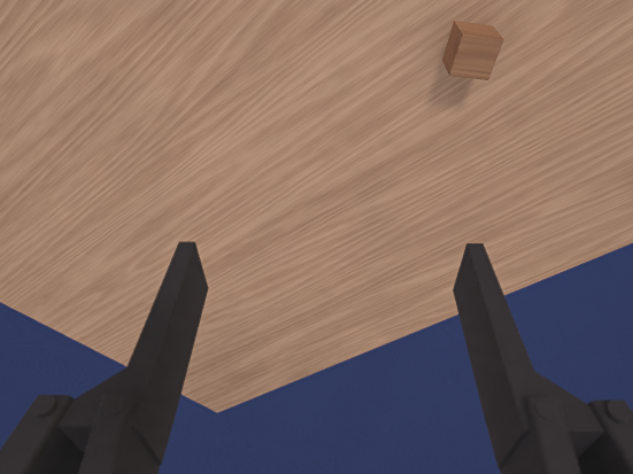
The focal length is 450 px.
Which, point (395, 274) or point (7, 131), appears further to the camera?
point (395, 274)

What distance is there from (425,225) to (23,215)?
0.32m

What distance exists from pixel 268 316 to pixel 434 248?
175 mm

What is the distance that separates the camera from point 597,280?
1.65m

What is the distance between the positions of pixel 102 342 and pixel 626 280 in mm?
1804

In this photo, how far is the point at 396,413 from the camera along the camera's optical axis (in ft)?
7.85

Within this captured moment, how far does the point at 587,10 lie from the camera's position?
24.7cm

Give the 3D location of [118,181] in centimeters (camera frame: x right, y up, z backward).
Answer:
(-14.6, 4.1, -33.7)

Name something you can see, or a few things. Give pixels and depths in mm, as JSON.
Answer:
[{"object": "cube", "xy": [472, 49], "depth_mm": 241}]

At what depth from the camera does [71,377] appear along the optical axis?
2194 mm

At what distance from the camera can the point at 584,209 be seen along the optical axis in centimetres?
34.4

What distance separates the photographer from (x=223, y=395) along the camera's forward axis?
0.55 metres

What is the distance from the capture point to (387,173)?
0.33 metres

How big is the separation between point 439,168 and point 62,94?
0.26 meters

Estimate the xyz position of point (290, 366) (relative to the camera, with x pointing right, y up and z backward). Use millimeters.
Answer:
(-29, -144, -506)

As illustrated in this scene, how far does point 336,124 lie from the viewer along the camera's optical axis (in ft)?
0.98
